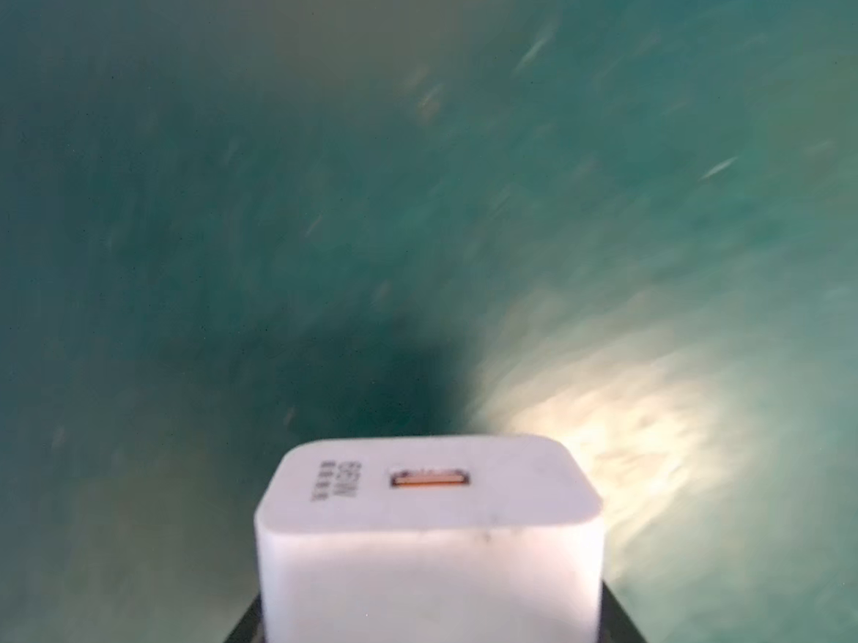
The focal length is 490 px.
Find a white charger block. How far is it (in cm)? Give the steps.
Pixel: (432, 545)
Edges: (259, 567), (601, 567)
Apparent span = 601 − 259 = 342 px
Physical span ≈ 4.7 cm
Distance from the camera = focal length × physical span ÷ apparent span = 490 × 4.7 ÷ 342 = 6.7 cm
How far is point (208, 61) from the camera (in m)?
0.108
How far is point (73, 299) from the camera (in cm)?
10.9
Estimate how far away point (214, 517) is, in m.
0.115
